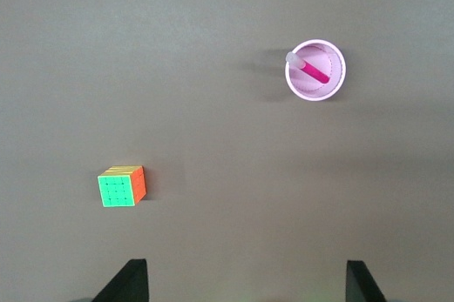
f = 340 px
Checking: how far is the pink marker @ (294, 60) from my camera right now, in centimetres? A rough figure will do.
50 cm or so.

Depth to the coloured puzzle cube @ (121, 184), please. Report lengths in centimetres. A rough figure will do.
Close to 60 cm.

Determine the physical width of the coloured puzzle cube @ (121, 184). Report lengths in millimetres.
I'd say 78 mm.

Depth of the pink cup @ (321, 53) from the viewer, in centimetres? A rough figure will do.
Somewhere near 57 cm.

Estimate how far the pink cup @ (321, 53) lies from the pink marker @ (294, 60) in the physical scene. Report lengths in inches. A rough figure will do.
About 3 in, straight-line.

